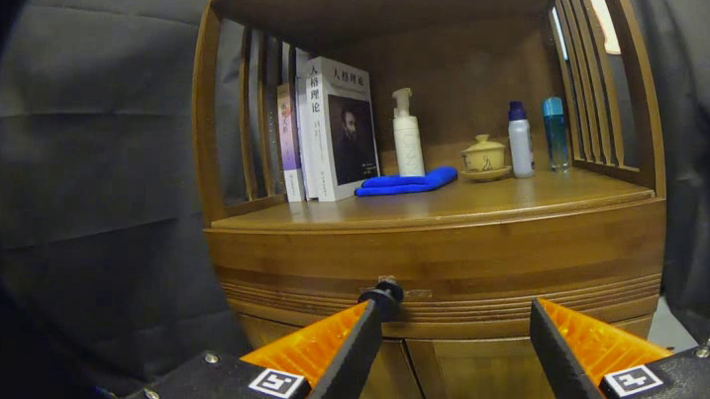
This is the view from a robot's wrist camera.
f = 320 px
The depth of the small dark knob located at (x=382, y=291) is 11.3 inches.
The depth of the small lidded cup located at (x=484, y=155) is 18.7 inches.
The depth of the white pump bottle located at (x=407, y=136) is 21.4 inches.
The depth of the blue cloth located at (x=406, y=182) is 20.0 inches.
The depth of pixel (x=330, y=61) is 20.6 inches.
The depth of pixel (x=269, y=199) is 21.9 inches.
